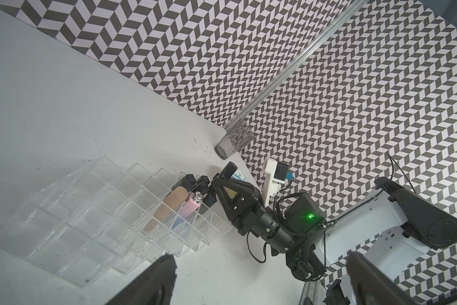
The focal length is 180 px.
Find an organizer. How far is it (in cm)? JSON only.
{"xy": [83, 206], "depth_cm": 22.9}
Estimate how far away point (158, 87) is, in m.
0.578
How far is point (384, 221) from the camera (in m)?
0.344
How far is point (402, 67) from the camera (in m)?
0.686
